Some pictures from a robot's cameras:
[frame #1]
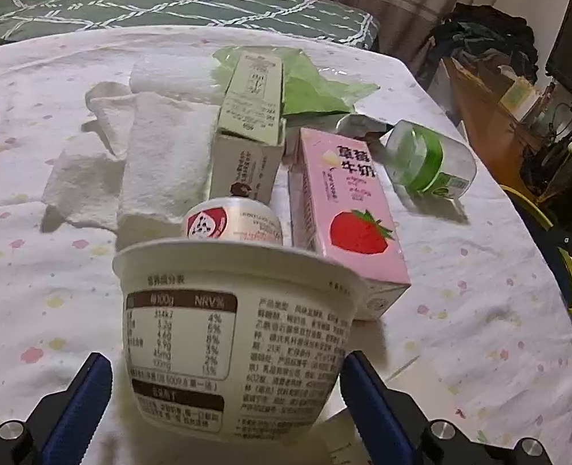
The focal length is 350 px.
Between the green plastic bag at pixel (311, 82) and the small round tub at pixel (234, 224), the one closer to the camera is the small round tub.
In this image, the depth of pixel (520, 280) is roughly 26.9 centimeters.
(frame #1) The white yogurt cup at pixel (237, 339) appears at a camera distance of 8.4 centimeters.
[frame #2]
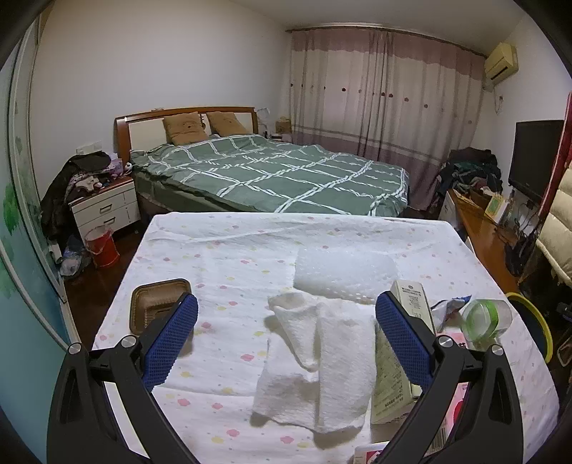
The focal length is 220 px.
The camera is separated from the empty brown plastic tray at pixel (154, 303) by 20.8 centimeters.
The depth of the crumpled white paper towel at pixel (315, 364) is 16.6 centimeters.
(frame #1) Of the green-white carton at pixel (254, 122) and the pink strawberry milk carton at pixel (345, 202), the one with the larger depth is the pink strawberry milk carton.
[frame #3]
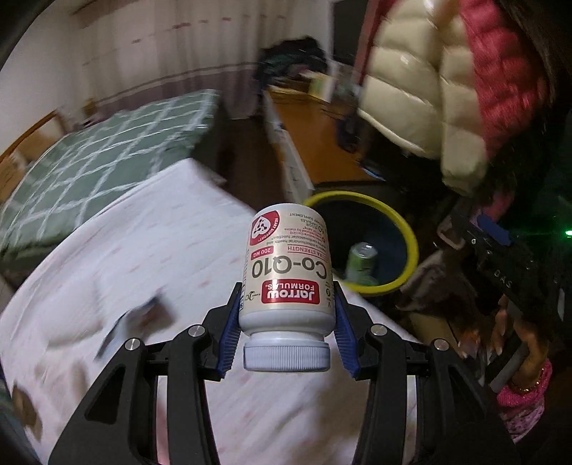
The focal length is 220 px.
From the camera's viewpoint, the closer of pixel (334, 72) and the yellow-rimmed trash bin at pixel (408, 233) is the yellow-rimmed trash bin at pixel (408, 233).
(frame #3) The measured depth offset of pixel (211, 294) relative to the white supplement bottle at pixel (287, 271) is 15.0 centimeters.
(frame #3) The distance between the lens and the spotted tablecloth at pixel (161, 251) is 28.2 centimeters.
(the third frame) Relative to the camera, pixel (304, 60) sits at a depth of 159.3 centimeters.
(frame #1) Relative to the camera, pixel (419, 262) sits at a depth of 23.9 centimeters.
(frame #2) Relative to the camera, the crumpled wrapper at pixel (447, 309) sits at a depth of 20.8 centimeters.
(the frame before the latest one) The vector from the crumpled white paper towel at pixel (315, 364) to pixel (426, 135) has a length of 310.1 centimeters.
